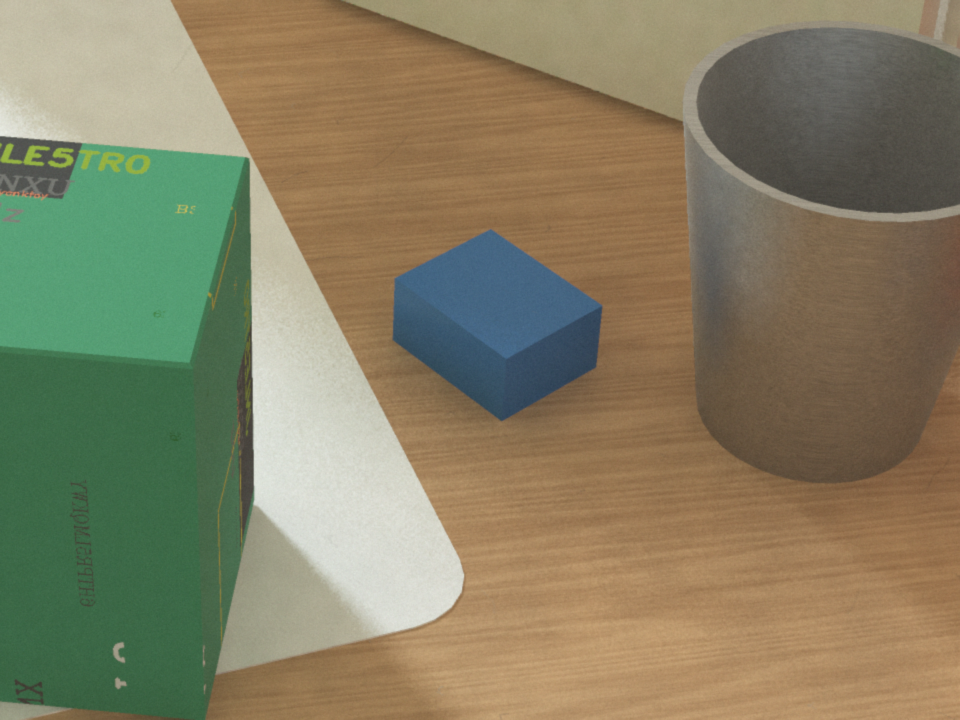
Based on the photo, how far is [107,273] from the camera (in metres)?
0.467

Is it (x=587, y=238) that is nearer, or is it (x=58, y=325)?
(x=58, y=325)

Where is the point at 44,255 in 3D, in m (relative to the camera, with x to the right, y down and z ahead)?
(-0.084, -0.020, 0.470)

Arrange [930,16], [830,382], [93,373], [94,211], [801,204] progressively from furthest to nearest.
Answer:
[930,16], [830,382], [801,204], [94,211], [93,373]

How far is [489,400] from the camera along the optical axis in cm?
58.7

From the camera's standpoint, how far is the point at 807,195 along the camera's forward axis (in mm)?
594

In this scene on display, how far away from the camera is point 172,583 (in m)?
0.483

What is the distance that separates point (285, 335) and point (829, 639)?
159mm

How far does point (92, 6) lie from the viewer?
72.1 centimetres

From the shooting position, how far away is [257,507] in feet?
1.835

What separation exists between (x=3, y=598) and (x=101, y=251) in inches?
2.92

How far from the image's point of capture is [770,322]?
54.3 centimetres

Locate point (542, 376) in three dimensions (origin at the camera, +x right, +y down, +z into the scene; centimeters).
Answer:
(1.5, 0.4, 58.9)

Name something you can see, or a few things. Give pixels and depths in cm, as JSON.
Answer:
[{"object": "block", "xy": [496, 323], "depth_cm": 58.5}]

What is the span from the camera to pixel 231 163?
496 millimetres

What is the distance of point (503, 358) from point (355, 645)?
8.4cm

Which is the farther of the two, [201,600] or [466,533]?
[466,533]
